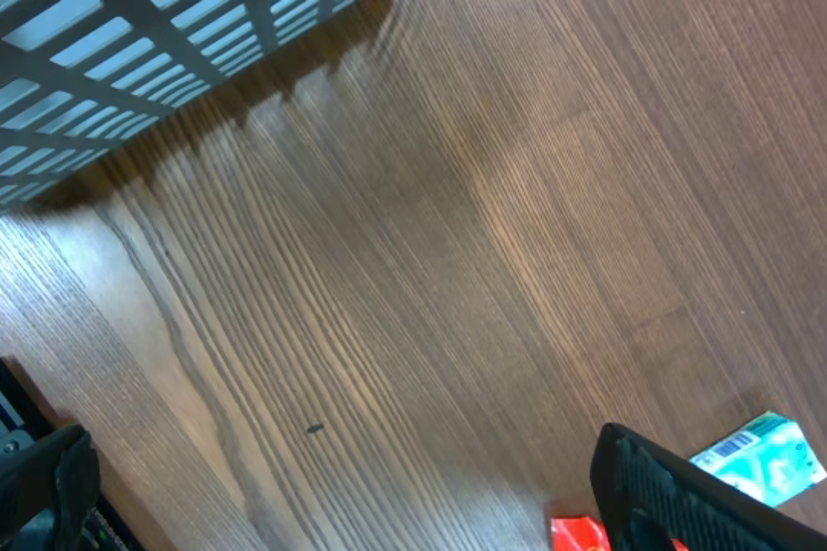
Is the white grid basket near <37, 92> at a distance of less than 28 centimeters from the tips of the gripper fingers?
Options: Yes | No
Yes
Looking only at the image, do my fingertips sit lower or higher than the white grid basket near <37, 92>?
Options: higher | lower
lower
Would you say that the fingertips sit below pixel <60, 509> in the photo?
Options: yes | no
no
